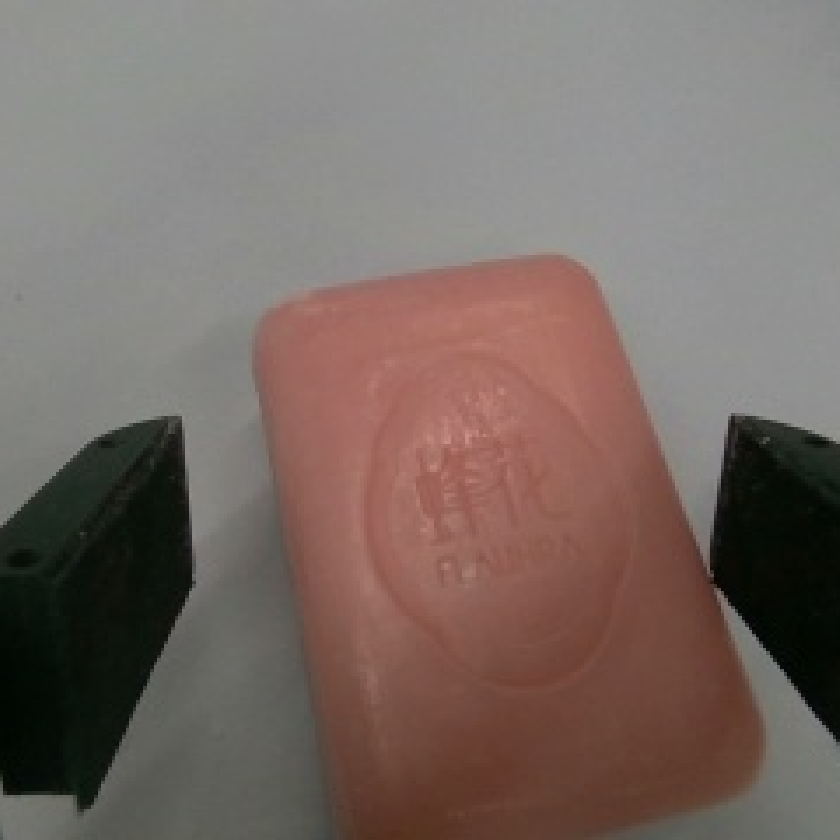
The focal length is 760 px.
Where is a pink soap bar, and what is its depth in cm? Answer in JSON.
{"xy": [537, 708], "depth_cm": 8.7}
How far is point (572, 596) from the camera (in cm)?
9.1
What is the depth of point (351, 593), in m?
0.092
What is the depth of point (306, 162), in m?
0.152
